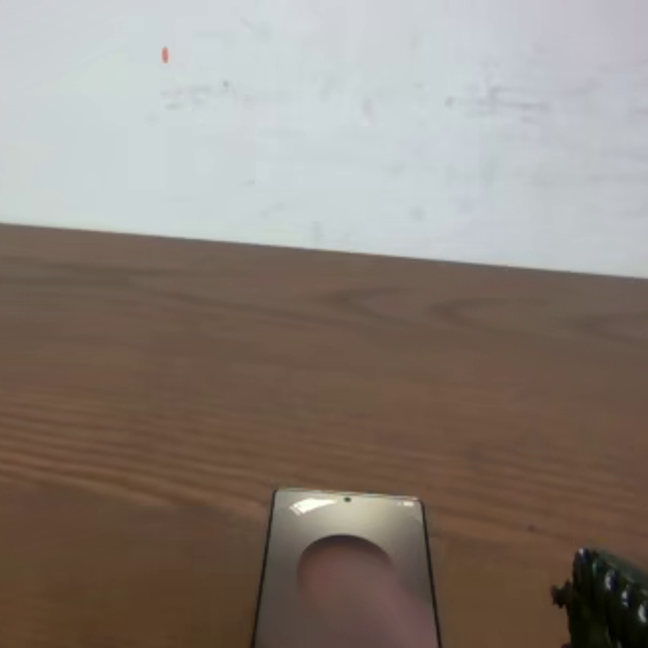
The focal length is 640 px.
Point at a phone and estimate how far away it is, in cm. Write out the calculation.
Pixel: (344, 641)
Endpoints: (259, 599), (433, 599)
Size in pixels = 433 - 259 = 174 px
Actual size: about 7.9 cm
Distance from the camera = focal length * actual size / size in pixels = 640 * 7.9 / 174 = 29.1 cm
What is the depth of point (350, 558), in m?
0.310
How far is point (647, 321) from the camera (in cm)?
52.5
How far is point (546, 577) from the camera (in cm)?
30.2
